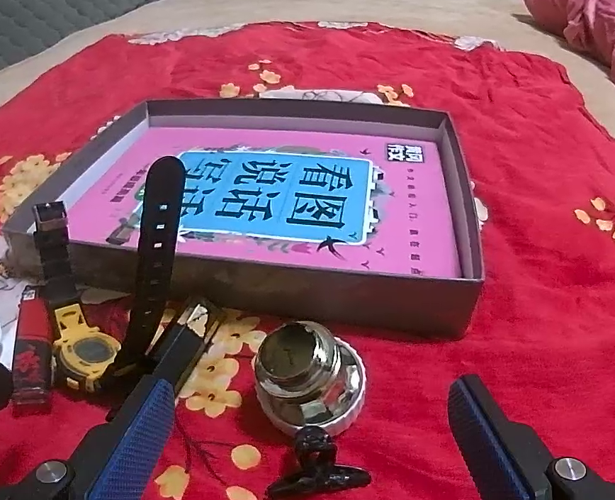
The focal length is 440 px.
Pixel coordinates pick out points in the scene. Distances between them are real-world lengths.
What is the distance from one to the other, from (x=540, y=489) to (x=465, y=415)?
0.118ft

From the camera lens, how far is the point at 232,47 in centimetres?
58.9

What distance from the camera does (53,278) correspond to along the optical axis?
0.714ft

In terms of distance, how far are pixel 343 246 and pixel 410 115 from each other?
17.6cm

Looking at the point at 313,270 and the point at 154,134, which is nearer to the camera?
the point at 313,270

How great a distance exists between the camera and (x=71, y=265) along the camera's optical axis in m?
0.227

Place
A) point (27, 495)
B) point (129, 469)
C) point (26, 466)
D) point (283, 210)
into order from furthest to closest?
point (283, 210)
point (26, 466)
point (129, 469)
point (27, 495)

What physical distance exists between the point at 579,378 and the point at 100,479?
0.220m

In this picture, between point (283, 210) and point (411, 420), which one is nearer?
point (411, 420)

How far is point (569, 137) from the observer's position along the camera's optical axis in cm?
41.2

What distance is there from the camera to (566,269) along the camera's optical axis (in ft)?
0.863

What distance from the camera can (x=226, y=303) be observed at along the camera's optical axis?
23.9 cm

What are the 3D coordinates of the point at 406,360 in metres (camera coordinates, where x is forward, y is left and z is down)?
(0.212, -0.050, 0.055)

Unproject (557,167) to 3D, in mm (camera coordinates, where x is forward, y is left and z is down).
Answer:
(365, -239, -81)

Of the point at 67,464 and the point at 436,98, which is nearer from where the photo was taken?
the point at 67,464

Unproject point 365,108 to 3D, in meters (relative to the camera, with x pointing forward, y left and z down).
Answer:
(0.385, -0.053, -0.130)

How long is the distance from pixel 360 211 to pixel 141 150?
0.221 m

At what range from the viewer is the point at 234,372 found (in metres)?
0.213

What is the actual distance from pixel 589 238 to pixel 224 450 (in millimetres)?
289

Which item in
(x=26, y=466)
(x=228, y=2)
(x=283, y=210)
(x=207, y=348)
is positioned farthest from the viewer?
(x=228, y=2)

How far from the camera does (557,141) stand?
40.1 centimetres

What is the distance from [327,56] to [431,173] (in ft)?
0.973

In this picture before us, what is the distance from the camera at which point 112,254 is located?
0.231m
